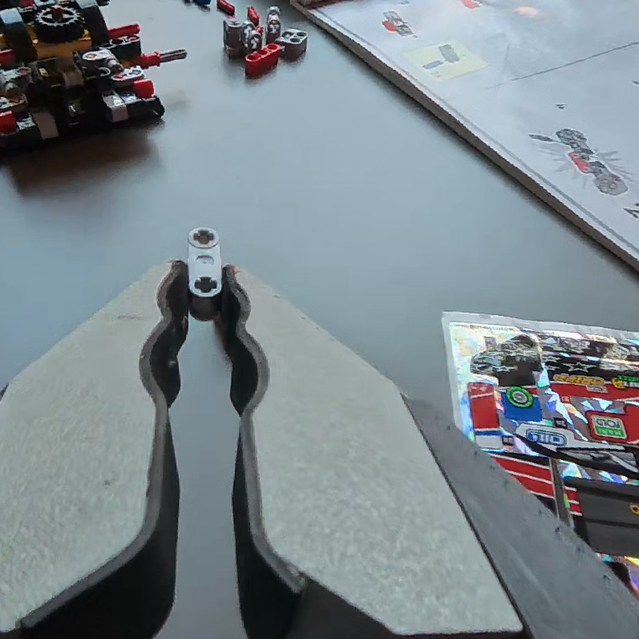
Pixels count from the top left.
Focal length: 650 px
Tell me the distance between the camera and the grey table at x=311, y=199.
11.1 inches

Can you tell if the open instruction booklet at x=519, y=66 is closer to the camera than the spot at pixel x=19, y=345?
no

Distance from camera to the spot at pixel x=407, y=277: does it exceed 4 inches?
yes

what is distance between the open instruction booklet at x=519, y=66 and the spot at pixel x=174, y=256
8.9 inches

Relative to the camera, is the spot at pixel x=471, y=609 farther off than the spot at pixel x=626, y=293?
no

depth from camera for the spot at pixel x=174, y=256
9.8 inches

